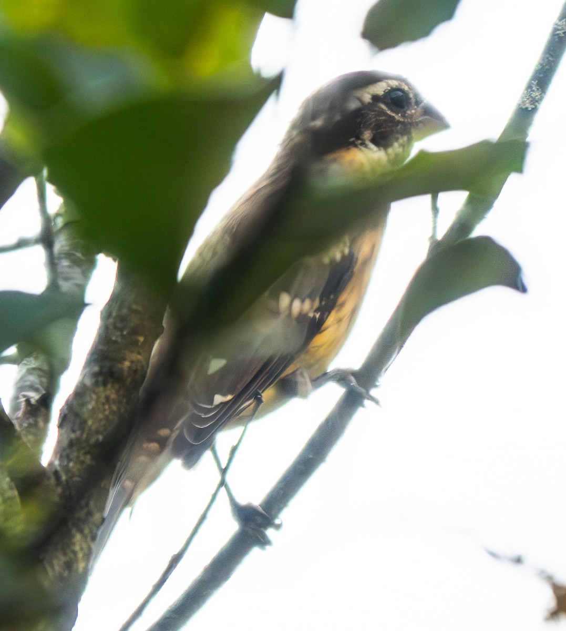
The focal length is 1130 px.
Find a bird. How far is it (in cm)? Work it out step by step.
Location: (297, 297)
Opposite edges: (97, 555), (399, 78)
Apparent size = √((399 - 97)² + (555 - 78)²) = 565 px
True size ≈ 16.8 cm
Distance from the camera = focal length · true size / apparent size = 1130 · 16.8 / 565 = 33.6 cm
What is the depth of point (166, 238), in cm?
14.4
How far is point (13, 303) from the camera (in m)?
0.153
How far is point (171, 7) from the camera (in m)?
0.145
